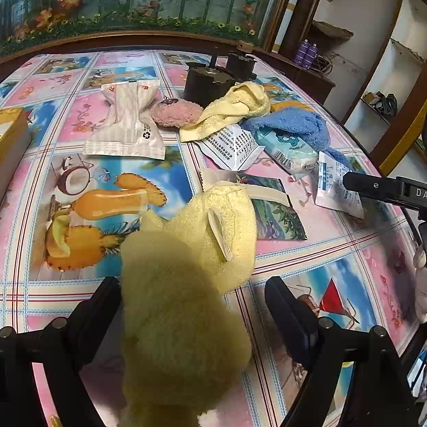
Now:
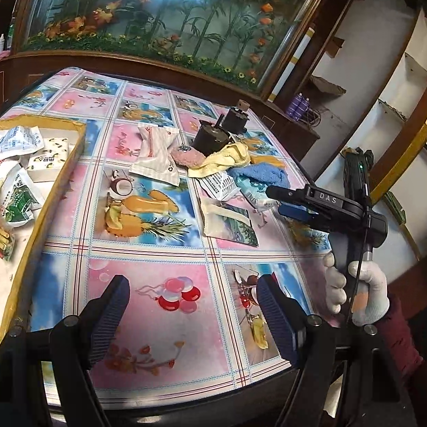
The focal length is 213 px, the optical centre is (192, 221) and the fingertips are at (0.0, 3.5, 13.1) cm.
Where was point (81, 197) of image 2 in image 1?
[18, 213]
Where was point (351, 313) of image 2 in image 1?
out of view
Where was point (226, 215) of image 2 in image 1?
[249, 195]
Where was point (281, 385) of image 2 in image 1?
out of view
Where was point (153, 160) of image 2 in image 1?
[116, 127]
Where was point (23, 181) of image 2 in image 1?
out of view
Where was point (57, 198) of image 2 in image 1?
out of view
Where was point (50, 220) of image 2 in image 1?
out of view
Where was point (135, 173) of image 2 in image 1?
[93, 154]
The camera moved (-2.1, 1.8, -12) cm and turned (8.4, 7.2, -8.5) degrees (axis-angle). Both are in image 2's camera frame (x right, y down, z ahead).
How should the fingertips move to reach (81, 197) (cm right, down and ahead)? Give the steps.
In image 1: (18, 213)
Lens distortion: too large to triangulate
Estimated depth ≈ 23.2 cm
Right of the camera ≈ -13.4 cm
Down from the camera ≈ -2.9 cm
From the fingertips = (right, down, depth) - fingertips = (-13.4, -2.9, 23.2) - (0.0, 3.5, 13.1) = (-13.4, -6.4, 10.1) cm
Would the fingertips close on that exact spot? no
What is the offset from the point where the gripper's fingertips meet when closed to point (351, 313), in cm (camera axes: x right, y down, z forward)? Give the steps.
In image 1: out of view, so can't triangulate
Estimated depth ≈ 19.1 cm
Right of the camera ≈ 19.8 cm
Down from the camera ≈ 11.4 cm
From the fingertips = (right, down, depth) - fingertips = (19.8, 11.4, 19.1) - (0.0, 3.5, 13.1) = (19.8, 7.9, 6.0) cm
Would the fingertips close on that exact spot? no
